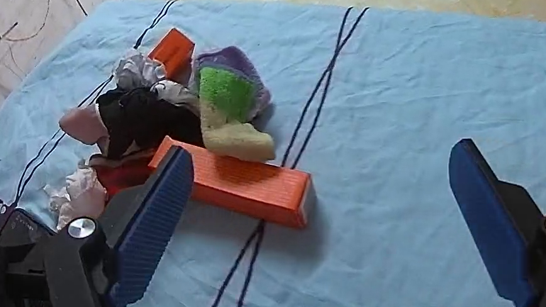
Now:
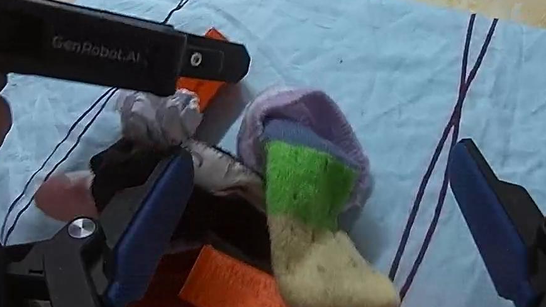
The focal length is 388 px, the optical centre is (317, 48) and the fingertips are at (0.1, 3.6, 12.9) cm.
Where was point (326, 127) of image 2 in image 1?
[237, 64]
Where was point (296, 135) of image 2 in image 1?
[217, 65]
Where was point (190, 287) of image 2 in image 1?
[155, 161]
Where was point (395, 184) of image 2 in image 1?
[289, 107]
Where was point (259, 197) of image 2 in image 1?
[198, 105]
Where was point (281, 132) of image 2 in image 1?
[209, 64]
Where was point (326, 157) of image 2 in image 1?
[234, 76]
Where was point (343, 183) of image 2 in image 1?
[246, 91]
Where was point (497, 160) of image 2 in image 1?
[357, 87]
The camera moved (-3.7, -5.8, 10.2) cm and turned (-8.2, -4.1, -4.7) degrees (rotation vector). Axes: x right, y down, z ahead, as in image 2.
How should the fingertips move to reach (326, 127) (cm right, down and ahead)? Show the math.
Same point in image 1: (237, 64)
Lens distortion: small
With the camera's turn undone = (237, 64) rotated by (8.2, 4.1, 4.7) degrees = (266, 3)
Parallax in y = 3 − 127 = -124 px
Pixels from centre = 3 − 48 = -45 px
Depth = (focal length × move down − pixels from centre × move ahead) ÷ parallax = (388 × (-5.8) − (-45) × 10.2) ÷ (-124) = (-2250.4 − (-459)) ÷ (-124) = -1791.4 ÷ (-124) = 14.4 cm
Right of the camera = (x − centre x) × depth ÷ focal length = (326 − 317) × 14.4 ÷ 388 = 0.3 cm
Down from the camera = (y − centre y) × depth ÷ focal length = (127 − 48) × 14.4 ÷ 388 = 2.9 cm
From the fingertips = (right, down, depth) − fingertips = (0.3, 2.9, 14.4) − (0.1, 3.6, 12.9) = (0.2, -0.7, 1.5) cm
Between the fingers? no
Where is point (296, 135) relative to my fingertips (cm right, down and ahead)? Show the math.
Same point in image 1: (217, 65)
Lens distortion: small
With the camera's turn undone = (217, 65) rotated by (8.2, 4.1, 4.7) degrees = (247, 2)
Parallax in y = 2 − 135 = -133 px
Pixels from centre = 2 − 48 = -46 px
Depth = (focal length × move down − pixels from centre × move ahead) ÷ parallax = (388 × (-5.8) − (-46) × 10.2) ÷ (-133) = (-2250.4 − (-469.2)) ÷ (-133) = -1781.2 ÷ (-133) = 13.4 cm
Right of the camera = (x − centre x) × depth ÷ focal length = (296 − 317) × 13.4 ÷ 388 = -0.7 cm
Down from the camera = (y − centre y) × depth ÷ focal length = (135 − 48) × 13.4 ÷ 388 = 3.0 cm
From the fingertips = (right, down, depth) − fingertips = (-0.7, 3.0, 13.4) − (0.1, 3.6, 12.9) = (-0.8, -0.6, 0.5) cm
Between the fingers? maybe
